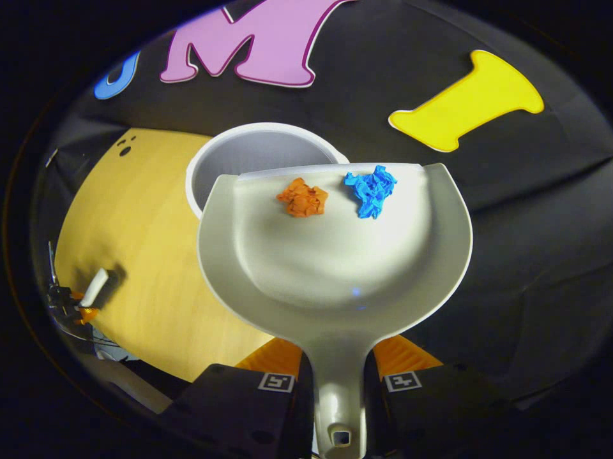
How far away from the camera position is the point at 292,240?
0.163m

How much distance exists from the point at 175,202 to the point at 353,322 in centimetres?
46.1

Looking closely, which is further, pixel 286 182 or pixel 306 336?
pixel 286 182

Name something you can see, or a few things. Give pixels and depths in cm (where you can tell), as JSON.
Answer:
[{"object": "orange paper wad", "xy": [303, 198], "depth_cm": 16.4}, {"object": "black cloth wall", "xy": [533, 223]}, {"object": "pale dustpan", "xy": [335, 255], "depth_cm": 15.6}]

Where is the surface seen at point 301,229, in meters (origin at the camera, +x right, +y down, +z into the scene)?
(-0.004, 0.000, 0.165)

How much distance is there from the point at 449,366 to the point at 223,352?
35.4cm

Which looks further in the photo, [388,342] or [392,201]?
[392,201]

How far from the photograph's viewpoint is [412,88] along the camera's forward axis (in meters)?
0.179

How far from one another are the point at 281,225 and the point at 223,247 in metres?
0.052

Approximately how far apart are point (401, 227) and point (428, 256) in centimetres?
3.6

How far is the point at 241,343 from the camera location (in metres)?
0.276

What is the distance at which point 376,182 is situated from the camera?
157 mm

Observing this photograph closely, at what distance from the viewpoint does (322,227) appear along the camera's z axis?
0.535 feet

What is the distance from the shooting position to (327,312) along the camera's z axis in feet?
0.440

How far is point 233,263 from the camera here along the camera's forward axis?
15.2cm

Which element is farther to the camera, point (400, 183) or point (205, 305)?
point (205, 305)

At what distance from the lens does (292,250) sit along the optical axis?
161 mm

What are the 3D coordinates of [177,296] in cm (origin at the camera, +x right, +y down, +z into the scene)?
(-25.3, 13.9, 31.5)
